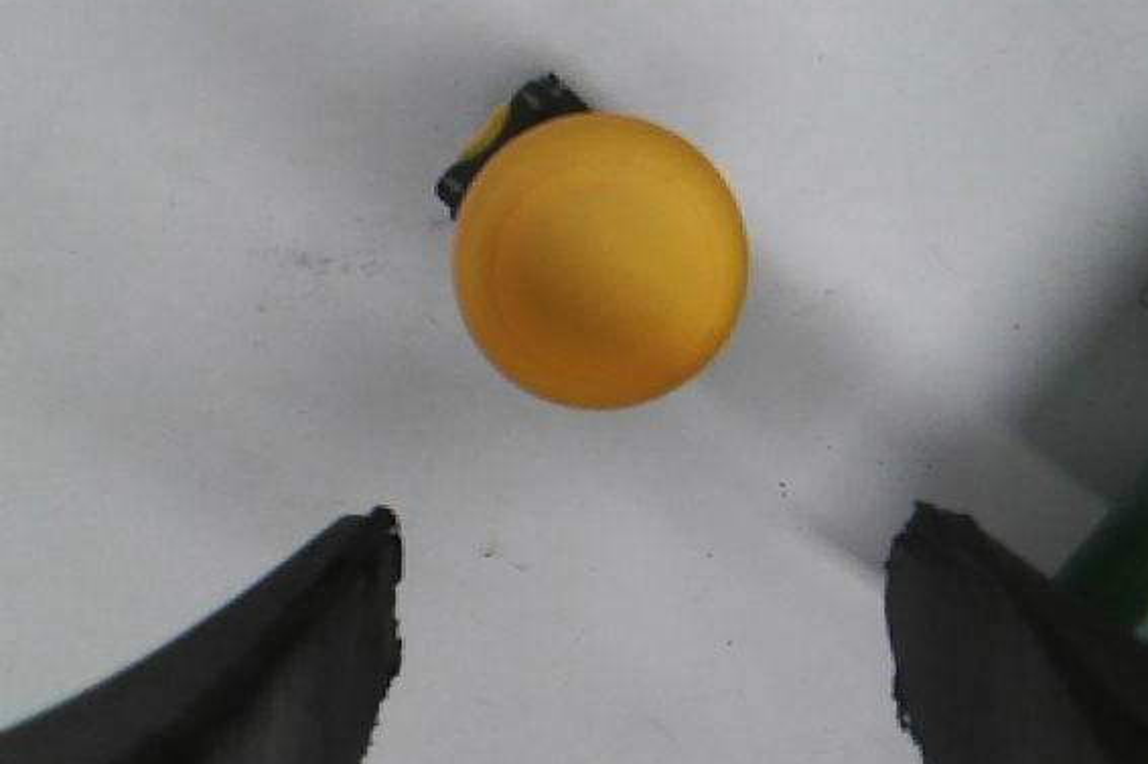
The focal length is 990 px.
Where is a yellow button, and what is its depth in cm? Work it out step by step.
Location: (599, 262)
Edges: (493, 366), (685, 140)
Apparent size = √((685 - 493)² + (366 - 140)²) = 297 px
True size ≈ 3.8 cm
Depth = focal length × true size / apparent size = 990 × 3.8 / 297 = 12.7 cm
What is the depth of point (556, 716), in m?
0.231
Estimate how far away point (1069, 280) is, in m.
0.217
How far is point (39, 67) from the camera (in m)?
0.178
